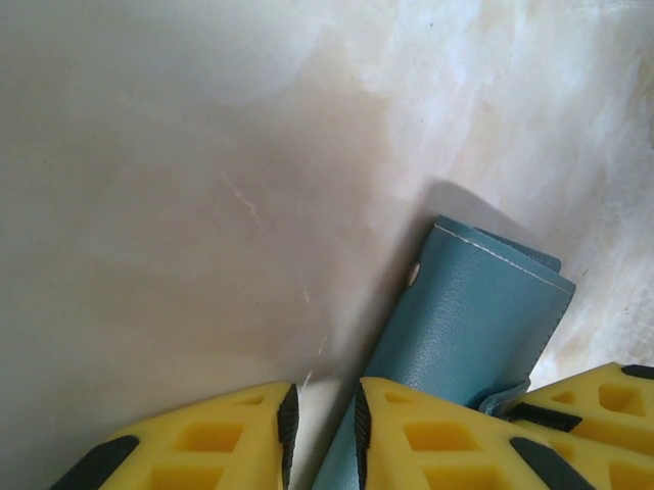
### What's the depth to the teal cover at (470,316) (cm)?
It's 10.0 cm away.

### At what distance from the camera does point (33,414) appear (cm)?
Point (33,414) sits about 5.9 cm away.

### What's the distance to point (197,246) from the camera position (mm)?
65 mm from the camera.

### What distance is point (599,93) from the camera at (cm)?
Close to 12.5 cm.

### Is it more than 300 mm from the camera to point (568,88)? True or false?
False.

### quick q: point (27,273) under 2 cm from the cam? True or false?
False.

